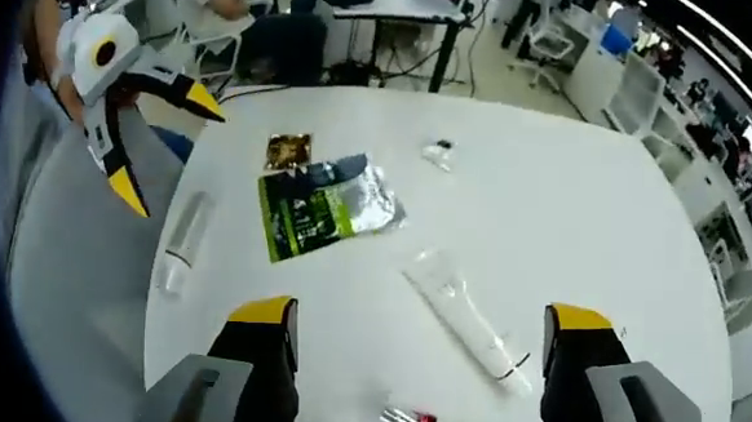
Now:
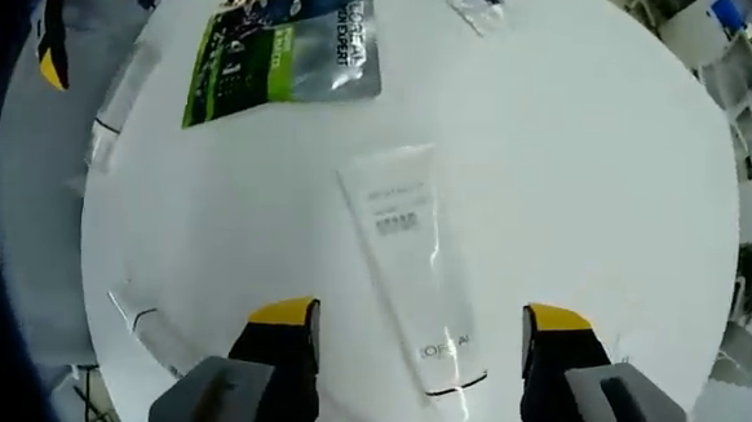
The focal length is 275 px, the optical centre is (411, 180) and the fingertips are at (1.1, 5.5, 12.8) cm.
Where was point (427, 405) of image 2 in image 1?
[500, 389]
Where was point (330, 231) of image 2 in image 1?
[407, 303]
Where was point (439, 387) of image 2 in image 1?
[503, 372]
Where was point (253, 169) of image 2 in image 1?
[345, 282]
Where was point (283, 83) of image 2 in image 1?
[346, 226]
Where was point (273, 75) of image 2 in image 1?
[337, 221]
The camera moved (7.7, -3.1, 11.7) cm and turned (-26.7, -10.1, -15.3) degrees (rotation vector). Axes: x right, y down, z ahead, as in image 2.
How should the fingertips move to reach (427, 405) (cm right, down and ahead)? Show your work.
Match in image 1: (500, 389)
Lens distortion: too large to triangulate
Estimated depth: about 14.9 cm
Right of the camera: about 1.1 cm
Down from the camera: about 16.4 cm
Offset = (right, down, depth) - fingertips = (1.1, 16.4, 14.9) - (1.1, 5.5, 12.8) = (0.0, 10.9, 2.1) cm
If I closed now, would that point be between the fingertips? no
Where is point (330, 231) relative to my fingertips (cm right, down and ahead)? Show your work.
Match in image 1: (407, 303)
Lens distortion: small
Without the rotation = (407, 303) rotated by (26.7, 10.1, 15.3) degrees = (441, 170)
Disparity in x = 441 - 330 = 111 px
Pixels from centre = 441 - 411 = 30 px
Depth = (focal length * move right - pixels from centre * move ahead) / disparity = (275 * 7.7 - 30 * 11.7) / 111 = (2117.5 - 351) / 111 = 1766.5 / 111 = 15.9 cm
Right of the camera: about -4.9 cm
Down from the camera: about 3.1 cm
Offset = (right, down, depth) - fingertips = (-4.9, 3.1, 15.9) - (1.1, 5.5, 12.8) = (-6.0, -2.4, 3.1) cm
If I closed now, would that point be between the fingertips? no
